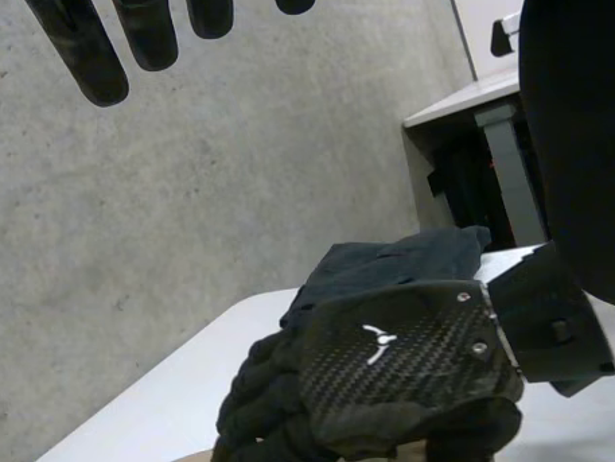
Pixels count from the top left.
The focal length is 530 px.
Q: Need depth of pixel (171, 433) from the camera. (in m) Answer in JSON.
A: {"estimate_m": 0.555}
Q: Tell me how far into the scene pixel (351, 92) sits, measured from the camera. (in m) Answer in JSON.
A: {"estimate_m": 1.467}
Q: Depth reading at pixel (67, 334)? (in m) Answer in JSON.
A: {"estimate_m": 0.682}
